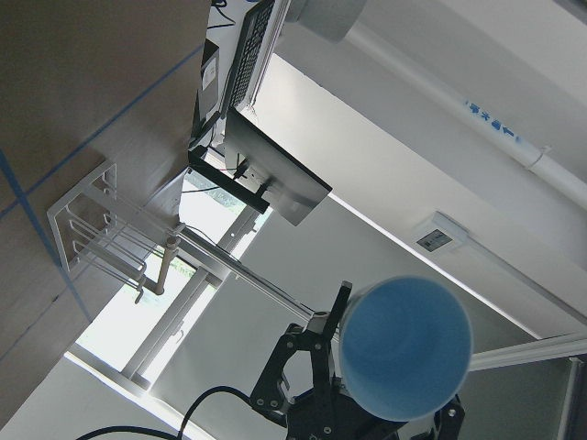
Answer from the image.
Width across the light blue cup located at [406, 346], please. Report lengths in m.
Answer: roughly 0.084 metres
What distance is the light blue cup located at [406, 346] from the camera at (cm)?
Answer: roughly 29.2 centimetres
